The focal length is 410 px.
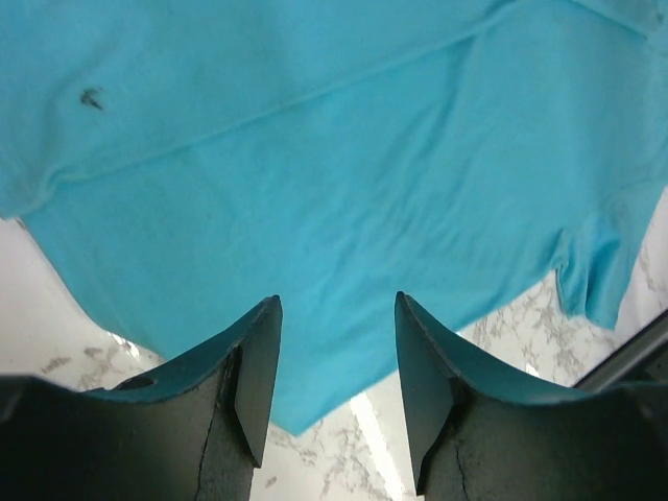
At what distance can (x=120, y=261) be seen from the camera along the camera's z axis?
24.7 cm

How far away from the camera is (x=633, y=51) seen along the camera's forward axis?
1.343ft

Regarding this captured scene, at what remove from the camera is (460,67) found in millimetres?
323

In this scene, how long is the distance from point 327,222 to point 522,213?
0.202 m

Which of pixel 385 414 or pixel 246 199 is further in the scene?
pixel 385 414

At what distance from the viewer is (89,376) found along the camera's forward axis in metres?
0.253

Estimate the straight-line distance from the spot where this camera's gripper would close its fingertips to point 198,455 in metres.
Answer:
0.088

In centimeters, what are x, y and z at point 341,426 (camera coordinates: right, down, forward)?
(0.1, 14.8, 34.6)

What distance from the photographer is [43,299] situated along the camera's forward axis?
0.234 meters

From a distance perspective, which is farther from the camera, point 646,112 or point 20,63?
point 646,112

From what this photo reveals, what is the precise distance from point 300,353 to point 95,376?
0.448 feet

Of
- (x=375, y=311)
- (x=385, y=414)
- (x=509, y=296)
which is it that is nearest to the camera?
(x=375, y=311)

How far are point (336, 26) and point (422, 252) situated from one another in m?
0.181

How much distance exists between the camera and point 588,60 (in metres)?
0.384

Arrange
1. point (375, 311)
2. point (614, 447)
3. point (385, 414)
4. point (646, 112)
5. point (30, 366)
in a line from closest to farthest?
point (614, 447) < point (30, 366) < point (375, 311) < point (385, 414) < point (646, 112)

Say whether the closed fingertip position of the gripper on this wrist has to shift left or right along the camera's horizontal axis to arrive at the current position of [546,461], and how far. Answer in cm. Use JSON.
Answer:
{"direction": "right", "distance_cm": 2.5}

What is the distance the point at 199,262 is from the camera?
268mm

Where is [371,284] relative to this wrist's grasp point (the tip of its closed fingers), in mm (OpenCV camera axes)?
(26, 7, 179)

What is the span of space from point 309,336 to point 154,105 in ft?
0.619

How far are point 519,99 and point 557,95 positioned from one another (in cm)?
5.0

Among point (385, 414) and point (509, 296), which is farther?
point (509, 296)

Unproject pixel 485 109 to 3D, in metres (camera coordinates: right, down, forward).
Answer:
(0.123, -0.121, 0.343)

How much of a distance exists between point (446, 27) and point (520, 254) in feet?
0.701

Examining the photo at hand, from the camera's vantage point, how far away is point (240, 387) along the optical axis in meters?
0.089

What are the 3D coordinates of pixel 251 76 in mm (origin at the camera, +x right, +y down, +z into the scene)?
(-56, -111, 258)

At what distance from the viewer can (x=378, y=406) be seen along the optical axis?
359 millimetres

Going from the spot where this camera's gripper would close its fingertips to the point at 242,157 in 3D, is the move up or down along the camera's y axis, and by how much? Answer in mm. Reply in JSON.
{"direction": "up", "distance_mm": 80}
